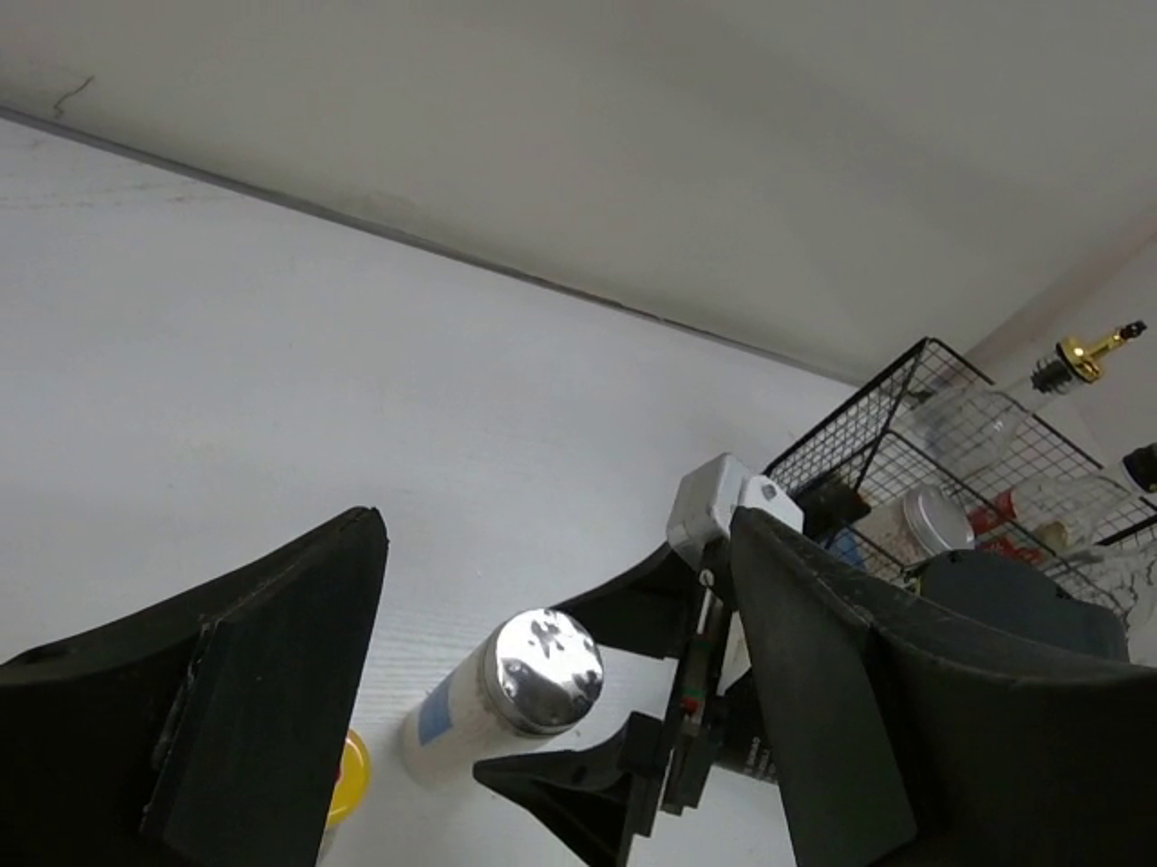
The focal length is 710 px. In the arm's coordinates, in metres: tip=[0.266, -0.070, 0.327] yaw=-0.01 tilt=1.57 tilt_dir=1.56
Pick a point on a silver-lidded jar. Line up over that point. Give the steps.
Silver-lidded jar: pixel (528, 681)
Spot straight below the gripper: (296, 817)
Gap right in the picture ≈ 0.070 m
Gap up in the picture ≈ 0.037 m
Picture right, in the arm's axes = (cos(yaw), sin(yaw)) = (cos(-0.01), sin(-0.01)) = (1.000, -0.010)
Picture up, in the arm's axes = (-sin(yaw), cos(yaw)) = (0.010, 1.000)
Move = gap right × picture right + gap up × picture up = 0.070 × (1.000, -0.010) + 0.037 × (0.010, 1.000) = (0.070, 0.036) m
New position = tip + move = (0.266, -0.070) + (0.070, 0.036) = (0.336, -0.034) m
Length of the move = √(0.070² + 0.036²) = 0.079 m
Lined up to begin with (within 0.02 m)? 0.079 ≥ 0.02, so no
